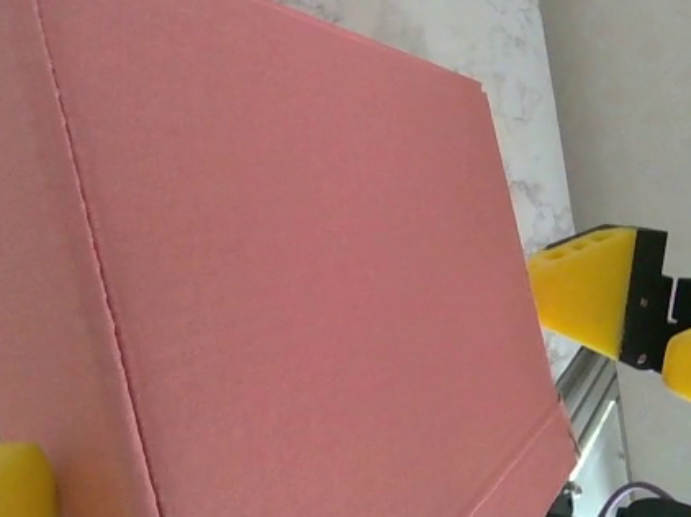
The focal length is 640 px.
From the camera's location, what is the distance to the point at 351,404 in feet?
0.428

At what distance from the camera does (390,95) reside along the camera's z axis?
177 millimetres

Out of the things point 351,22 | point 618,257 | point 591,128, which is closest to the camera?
point 618,257

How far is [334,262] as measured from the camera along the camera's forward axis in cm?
13.6

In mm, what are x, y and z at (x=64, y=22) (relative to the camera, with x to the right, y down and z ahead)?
(-40, -34, 93)

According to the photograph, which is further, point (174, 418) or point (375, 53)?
point (375, 53)

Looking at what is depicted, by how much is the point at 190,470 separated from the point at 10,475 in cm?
2.4

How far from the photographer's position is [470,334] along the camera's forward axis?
0.608ft

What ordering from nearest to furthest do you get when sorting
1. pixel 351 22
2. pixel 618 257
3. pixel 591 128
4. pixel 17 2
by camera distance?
1. pixel 17 2
2. pixel 618 257
3. pixel 351 22
4. pixel 591 128

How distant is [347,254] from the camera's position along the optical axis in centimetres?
14.1

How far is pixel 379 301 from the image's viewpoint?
0.148 metres

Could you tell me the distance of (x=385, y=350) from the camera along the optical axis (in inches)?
5.75

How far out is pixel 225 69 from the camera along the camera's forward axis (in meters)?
0.120

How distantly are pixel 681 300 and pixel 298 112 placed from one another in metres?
0.214

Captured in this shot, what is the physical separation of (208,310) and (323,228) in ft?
0.127

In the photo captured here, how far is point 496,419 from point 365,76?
4.13 inches

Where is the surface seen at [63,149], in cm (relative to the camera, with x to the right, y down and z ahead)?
(-3.9, -1.5, 8.9)

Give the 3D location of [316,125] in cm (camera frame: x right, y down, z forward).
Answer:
(-0.6, -2.9, 14.2)

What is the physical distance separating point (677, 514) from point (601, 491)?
26.7 cm

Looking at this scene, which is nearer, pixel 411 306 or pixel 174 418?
pixel 174 418

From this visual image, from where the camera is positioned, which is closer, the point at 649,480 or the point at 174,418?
the point at 174,418

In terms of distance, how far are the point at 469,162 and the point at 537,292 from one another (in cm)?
7.8

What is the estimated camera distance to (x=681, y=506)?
442 millimetres
